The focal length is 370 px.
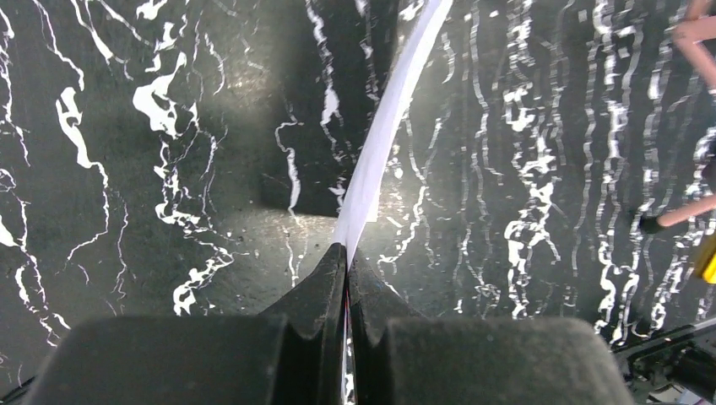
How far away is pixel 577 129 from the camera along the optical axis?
1.239 ft

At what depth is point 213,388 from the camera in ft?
0.097

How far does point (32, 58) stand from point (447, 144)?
1.016ft

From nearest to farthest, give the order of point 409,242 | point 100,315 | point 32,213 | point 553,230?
1. point 32,213
2. point 100,315
3. point 409,242
4. point 553,230

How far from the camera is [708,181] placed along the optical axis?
1.533 feet

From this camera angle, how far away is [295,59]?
0.275 m

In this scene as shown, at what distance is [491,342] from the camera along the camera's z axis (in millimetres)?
32

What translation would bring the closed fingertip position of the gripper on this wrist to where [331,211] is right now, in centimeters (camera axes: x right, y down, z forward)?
(-1.5, -1.3, 16.4)

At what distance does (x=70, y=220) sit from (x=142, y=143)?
0.074 meters

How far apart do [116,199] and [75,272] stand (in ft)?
0.202

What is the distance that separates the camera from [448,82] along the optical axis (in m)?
0.319

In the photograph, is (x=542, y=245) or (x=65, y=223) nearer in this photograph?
(x=65, y=223)

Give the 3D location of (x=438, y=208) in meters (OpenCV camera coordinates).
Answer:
(0.083, 0.003, 0.347)

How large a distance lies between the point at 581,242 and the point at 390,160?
0.266 meters

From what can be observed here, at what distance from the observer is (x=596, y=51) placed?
1.188 ft

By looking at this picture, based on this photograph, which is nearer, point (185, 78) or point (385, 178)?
point (185, 78)

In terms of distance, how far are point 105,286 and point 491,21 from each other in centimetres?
38.3

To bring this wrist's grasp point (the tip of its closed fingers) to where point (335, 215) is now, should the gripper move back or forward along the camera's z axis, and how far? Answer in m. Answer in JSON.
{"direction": "forward", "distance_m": 0.166}

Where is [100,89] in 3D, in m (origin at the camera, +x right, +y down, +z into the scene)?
(-0.167, -0.078, 0.241)

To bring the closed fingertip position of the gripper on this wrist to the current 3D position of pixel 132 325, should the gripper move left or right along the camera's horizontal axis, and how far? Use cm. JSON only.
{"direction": "left", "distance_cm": 1.7}

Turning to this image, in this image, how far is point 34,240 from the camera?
0.818 ft

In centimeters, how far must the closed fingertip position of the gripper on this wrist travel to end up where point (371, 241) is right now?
18.5

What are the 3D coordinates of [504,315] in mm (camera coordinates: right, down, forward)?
(172, 122, 407)

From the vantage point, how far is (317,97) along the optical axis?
287 millimetres

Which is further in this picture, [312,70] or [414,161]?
[414,161]

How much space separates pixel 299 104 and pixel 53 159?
0.172m

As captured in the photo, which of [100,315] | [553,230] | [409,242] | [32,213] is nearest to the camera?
[32,213]
